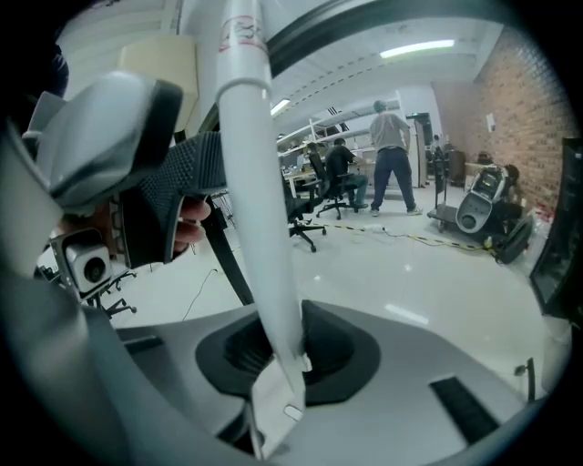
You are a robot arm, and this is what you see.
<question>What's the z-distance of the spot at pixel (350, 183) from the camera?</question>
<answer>roughly 1954 mm</answer>
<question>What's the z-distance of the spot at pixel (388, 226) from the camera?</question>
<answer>roughly 1398 mm</answer>
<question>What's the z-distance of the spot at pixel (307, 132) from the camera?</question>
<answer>roughly 3181 mm</answer>
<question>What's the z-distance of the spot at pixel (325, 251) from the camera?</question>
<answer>roughly 1256 mm</answer>
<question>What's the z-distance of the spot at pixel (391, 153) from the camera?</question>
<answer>roughly 1341 mm</answer>
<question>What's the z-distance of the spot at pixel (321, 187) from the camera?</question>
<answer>roughly 2087 mm</answer>
